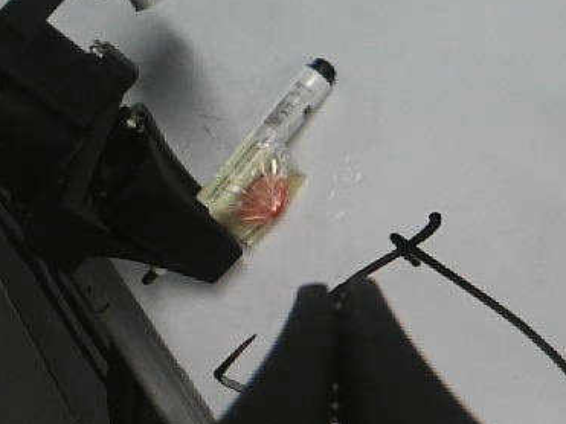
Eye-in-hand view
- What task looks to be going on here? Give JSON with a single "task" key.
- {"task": "drawing or writing black lines on a white surface with a marker"}
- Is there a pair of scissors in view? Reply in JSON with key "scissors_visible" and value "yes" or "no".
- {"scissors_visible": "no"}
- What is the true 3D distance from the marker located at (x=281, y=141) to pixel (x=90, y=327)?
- Approx. 13.7 centimeters
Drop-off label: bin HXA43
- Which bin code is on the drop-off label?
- Bin HXA43
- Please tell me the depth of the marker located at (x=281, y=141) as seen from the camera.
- Approx. 35.6 centimeters
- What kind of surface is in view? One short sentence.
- It's a smooth, pale whiteboard-like surface with black lines drawn on it.
